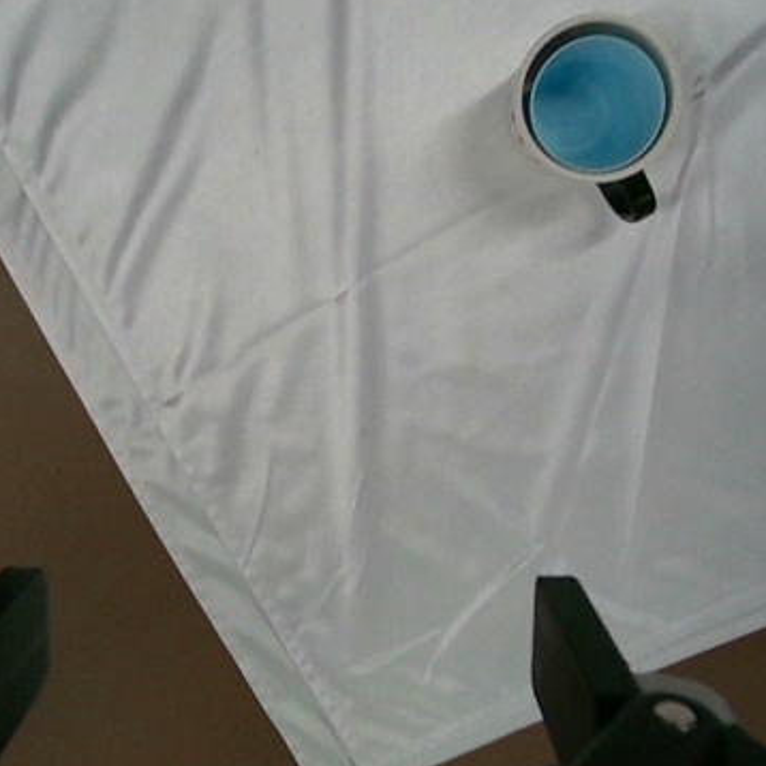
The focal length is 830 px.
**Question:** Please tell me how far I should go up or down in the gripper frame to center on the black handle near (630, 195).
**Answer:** 3.8 inches up

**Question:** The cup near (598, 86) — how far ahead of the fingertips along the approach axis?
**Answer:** roughly 14.8 inches

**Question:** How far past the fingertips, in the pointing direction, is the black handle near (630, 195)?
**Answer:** roughly 14.0 inches

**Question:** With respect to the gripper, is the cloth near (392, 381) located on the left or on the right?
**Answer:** right

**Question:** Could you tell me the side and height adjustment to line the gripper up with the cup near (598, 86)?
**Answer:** 6.7 inches to the right, 6.5 inches up

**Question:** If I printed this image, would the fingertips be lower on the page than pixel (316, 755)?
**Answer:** no

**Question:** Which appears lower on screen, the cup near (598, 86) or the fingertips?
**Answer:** the fingertips

